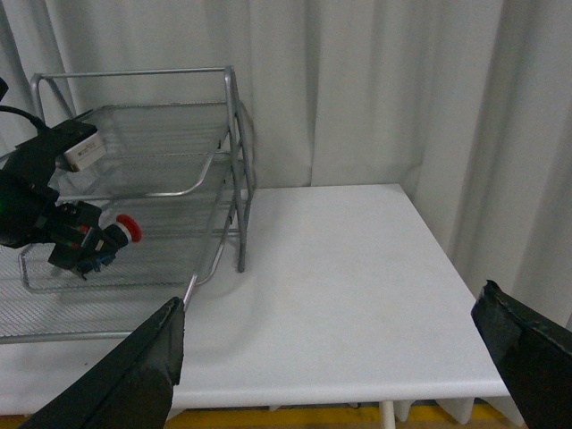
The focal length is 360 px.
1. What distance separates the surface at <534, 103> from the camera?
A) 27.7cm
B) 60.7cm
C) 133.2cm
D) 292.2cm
B)
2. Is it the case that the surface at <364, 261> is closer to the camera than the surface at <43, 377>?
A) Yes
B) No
B)
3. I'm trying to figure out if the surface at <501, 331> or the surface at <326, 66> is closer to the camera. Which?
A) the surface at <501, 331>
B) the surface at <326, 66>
A)
